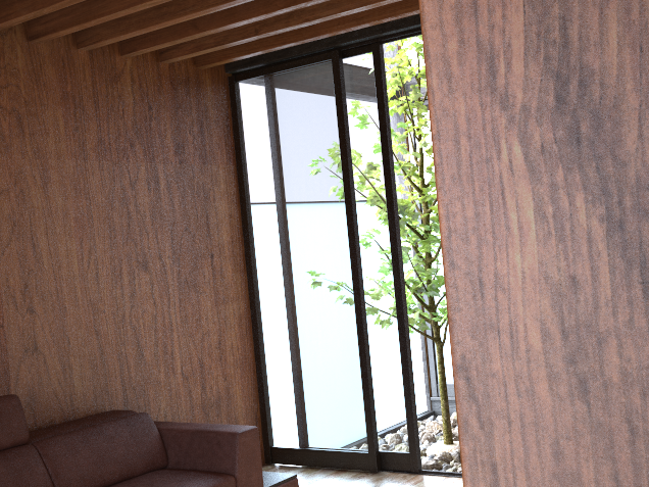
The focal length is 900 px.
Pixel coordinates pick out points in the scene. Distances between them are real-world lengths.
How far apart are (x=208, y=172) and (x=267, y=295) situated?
2.57ft

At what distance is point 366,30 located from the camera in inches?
185

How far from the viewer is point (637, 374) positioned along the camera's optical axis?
270 millimetres

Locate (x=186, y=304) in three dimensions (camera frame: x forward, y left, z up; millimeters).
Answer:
(4827, 741, -328)

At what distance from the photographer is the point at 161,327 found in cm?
466

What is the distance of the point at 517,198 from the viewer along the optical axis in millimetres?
288

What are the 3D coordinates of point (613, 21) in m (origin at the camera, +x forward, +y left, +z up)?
(0.27, -0.09, 0.07)

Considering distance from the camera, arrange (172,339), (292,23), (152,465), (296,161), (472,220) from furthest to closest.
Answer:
1. (296,161)
2. (172,339)
3. (292,23)
4. (152,465)
5. (472,220)

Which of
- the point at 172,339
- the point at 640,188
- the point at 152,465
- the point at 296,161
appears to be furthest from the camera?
the point at 296,161

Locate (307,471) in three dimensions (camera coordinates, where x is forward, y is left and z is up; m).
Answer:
(5.02, 0.09, -1.27)

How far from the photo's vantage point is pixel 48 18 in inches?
159

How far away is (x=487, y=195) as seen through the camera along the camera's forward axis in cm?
29

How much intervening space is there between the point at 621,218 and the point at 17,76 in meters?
4.13

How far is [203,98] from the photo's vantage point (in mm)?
5079

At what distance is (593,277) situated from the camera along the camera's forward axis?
0.28 m

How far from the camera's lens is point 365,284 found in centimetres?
488

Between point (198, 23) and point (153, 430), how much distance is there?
6.25 ft

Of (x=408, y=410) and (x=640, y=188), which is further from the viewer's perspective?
(x=408, y=410)

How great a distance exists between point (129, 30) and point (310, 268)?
5.35ft

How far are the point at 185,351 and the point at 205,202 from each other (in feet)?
2.75

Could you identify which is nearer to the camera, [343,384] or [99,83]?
[99,83]

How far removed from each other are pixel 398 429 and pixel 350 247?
1005mm

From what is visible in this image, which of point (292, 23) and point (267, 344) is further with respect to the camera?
point (267, 344)
